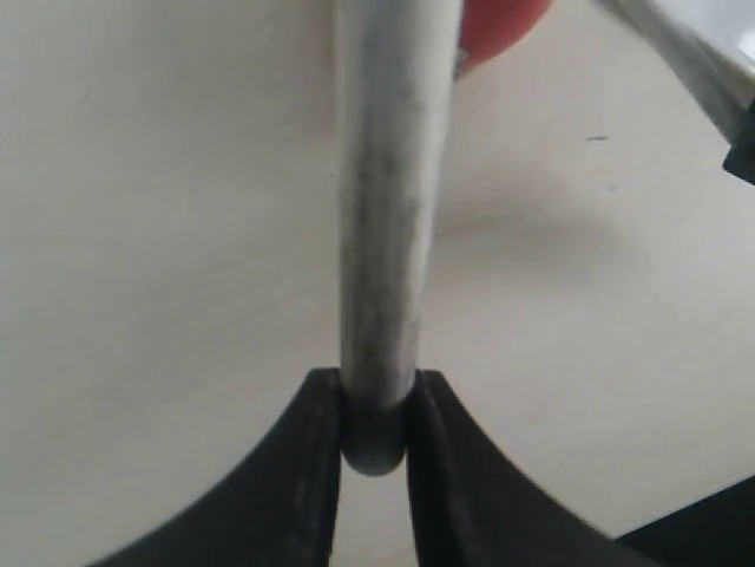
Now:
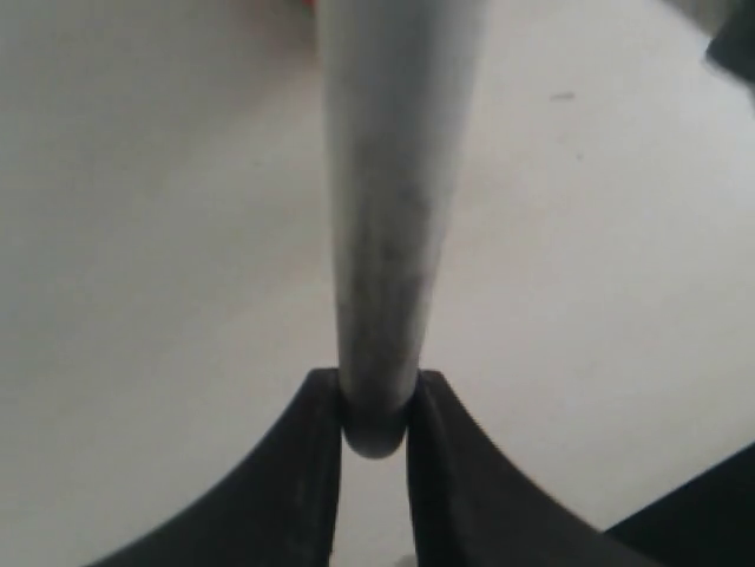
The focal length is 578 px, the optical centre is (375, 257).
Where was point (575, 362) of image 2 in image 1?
[596, 372]
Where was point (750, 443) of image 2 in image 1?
out of view
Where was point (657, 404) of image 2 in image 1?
[673, 422]
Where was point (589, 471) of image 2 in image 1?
[604, 477]
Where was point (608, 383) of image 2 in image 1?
[626, 396]
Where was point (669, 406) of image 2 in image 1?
[685, 426]
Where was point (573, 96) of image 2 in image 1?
[607, 139]
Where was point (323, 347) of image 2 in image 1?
hidden
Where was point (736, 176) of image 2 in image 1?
out of view
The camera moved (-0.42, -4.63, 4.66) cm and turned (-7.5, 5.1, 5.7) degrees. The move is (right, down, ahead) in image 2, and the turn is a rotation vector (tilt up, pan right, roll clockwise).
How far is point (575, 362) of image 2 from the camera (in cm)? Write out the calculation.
In image 1: (596, 372)
Lens distortion: small
Corrected for the turn = (596, 372) rotated by (7.5, -5.1, -5.7) degrees = (542, 274)
Disparity in y = 274 - 362 = -88 px
Pixels from centre = 274 - 257 = 17 px
Depth = (focal length * move down - pixels from centre * move ahead) / disparity = (578 * (-4.63) - 17 * 4.66) / (-88) = (-2676.14 - 79.22) / (-88) = -2755.36 / (-88) = 31.3 cm
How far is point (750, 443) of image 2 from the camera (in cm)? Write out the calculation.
In image 1: out of view, so can't triangulate
Depth ~ 32.8 cm
